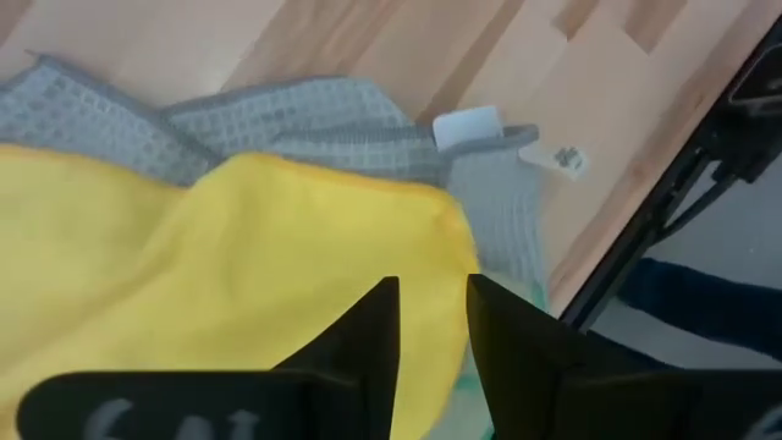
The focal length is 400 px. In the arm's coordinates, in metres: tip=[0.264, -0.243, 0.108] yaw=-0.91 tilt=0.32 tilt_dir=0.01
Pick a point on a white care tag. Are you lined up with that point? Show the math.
White care tag: pixel (473, 124)
Going straight down, the gripper lands at: (386, 250)
Error right in the picture ≈ 0.049 m
Error up in the picture ≈ 0.060 m
Picture right, in the arm's axes = (cos(yaw), sin(yaw)) = (cos(-0.91), sin(-0.91)) = (0.614, -0.790)
Picture up, in the arm's axes = (-sin(yaw), cos(yaw)) = (0.790, 0.614)
Move = error right × picture right + error up × picture up = 0.049 × (0.614, -0.790) + 0.060 × (0.790, 0.614) = (0.077, -0.002) m
Target = tip + move = (0.264, -0.243) + (0.077, -0.002) = (0.341, -0.245) m
Length of the move = √(0.077² + (-0.002)²) = 0.077 m
Lined up (within 0.02 m)? 0.077 ≥ 0.02, so no
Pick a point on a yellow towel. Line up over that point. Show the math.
Yellow towel: pixel (164, 276)
Going straight down, the gripper lands at: (386, 250)
Error right in the picture ≈ -0.088 m
Error up in the picture ≈ -0.005 m
Picture right, in the arm's axes = (cos(yaw), sin(yaw)) = (cos(-0.91), sin(-0.91)) = (0.614, -0.790)
Picture up, in the arm's axes = (-sin(yaw), cos(yaw)) = (0.790, 0.614)
Move = error right × picture right + error up × picture up = -0.088 × (0.614, -0.790) + (-0.005) × (0.790, 0.614) = (-0.058, 0.066) m
Target = tip + move = (0.264, -0.243) + (-0.058, 0.066) = (0.206, -0.177) m
Length of the move = √((-0.058)² + 0.066²) = 0.088 m
Lined up already (within 0.02 m)? 0.088 ≥ 0.02, so no
